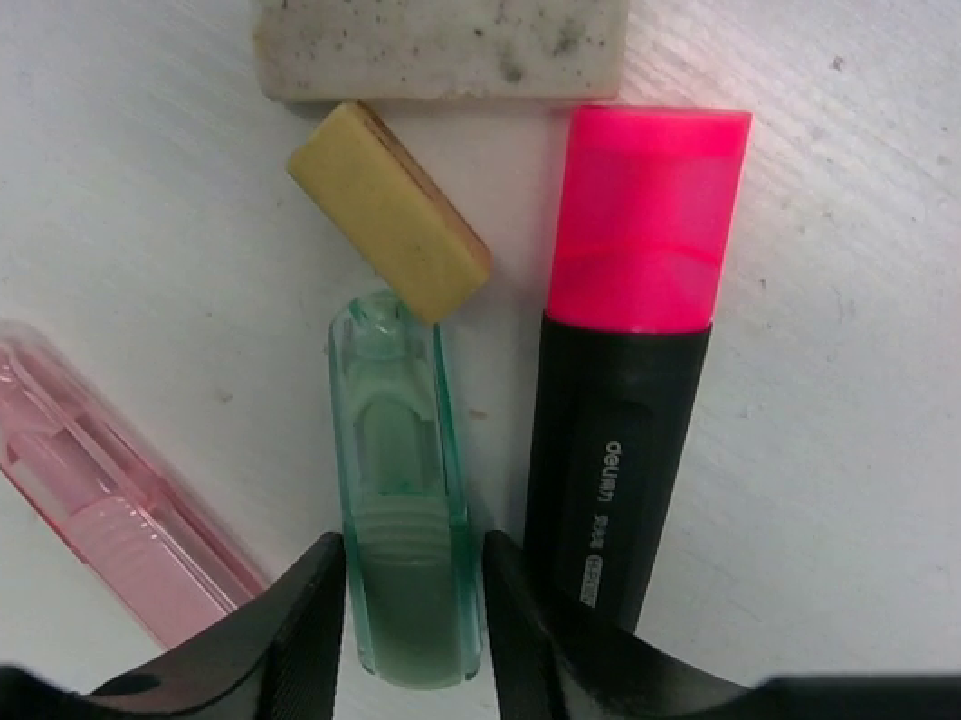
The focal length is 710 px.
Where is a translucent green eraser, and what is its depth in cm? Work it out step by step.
Location: (400, 480)
Edges: (340, 496), (463, 484)
Apparent span = √((463 - 340)² + (496 - 484)²) = 124 px
Physical span ≈ 2.4 cm
Depth = focal length · physical span / apparent span = 710 · 2.4 / 124 = 13.7 cm
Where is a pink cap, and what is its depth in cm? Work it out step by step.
Location: (650, 172)
Edges: (633, 331), (662, 109)
Apparent span = √((662 - 633)² + (331 - 109)²) = 224 px
Physical span ≈ 3.2 cm
Depth = focal length · physical span / apparent span = 710 · 3.2 / 224 = 10.1 cm
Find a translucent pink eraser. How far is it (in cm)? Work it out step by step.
Location: (111, 498)
Edges: (53, 528), (141, 444)
Apparent span = √((141 - 53)² + (528 - 444)²) = 122 px
Physical span ≈ 2.5 cm
Depth = focal length · physical span / apparent span = 710 · 2.5 / 122 = 14.5 cm
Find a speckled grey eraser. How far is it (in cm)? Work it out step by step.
Location: (321, 49)
Edges: (256, 50), (621, 50)
Apparent span = 621 - 256 = 365 px
Physical span ≈ 5.2 cm
Depth = focal length · physical span / apparent span = 710 · 5.2 / 365 = 10.1 cm
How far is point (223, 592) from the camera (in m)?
0.151
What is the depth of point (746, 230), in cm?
11.7
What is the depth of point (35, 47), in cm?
11.5
